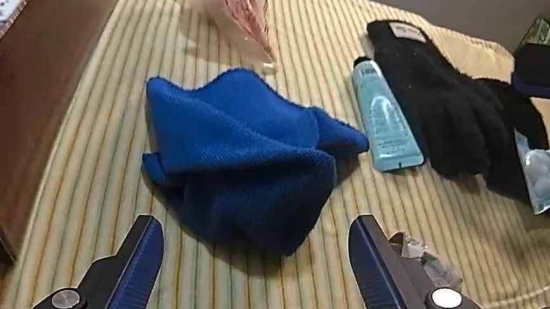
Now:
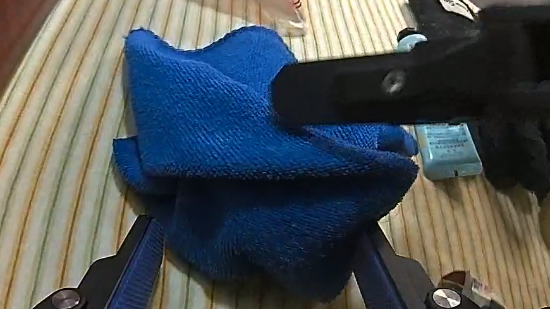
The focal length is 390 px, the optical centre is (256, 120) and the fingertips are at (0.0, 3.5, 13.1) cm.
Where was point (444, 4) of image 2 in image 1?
[396, 32]
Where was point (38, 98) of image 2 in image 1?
[85, 131]
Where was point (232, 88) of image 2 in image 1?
[221, 115]
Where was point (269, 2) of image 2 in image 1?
[246, 50]
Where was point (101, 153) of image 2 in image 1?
[134, 163]
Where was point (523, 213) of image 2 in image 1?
[469, 193]
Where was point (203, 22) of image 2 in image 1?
[198, 69]
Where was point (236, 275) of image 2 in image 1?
[228, 237]
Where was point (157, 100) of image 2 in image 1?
[170, 125]
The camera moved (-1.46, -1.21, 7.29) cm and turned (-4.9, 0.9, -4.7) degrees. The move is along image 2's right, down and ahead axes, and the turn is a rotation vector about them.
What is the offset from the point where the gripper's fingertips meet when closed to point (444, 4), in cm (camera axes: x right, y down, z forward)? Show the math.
In image 1: (396, 32)
Lens distortion: too large to triangulate
Estimated depth ~ 28.8 cm
Right of the camera ~ 15.7 cm
Down from the camera ~ -9.6 cm
Offset = (right, down, depth) - fingertips = (15.7, -9.6, 28.8) - (0.0, 3.5, 13.1) = (15.7, -13.1, 15.7) cm
Between the fingers? no
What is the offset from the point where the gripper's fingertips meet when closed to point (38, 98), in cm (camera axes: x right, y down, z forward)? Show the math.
In image 1: (85, 131)
Lens distortion: too large to triangulate
Estimated depth ~ 14.8 cm
Right of the camera ~ -9.3 cm
Down from the camera ~ -0.9 cm
Offset = (right, down, depth) - fingertips = (-9.3, -0.9, 14.8) - (0.0, 3.5, 13.1) = (-9.3, -4.4, 1.7) cm
Between the fingers? no
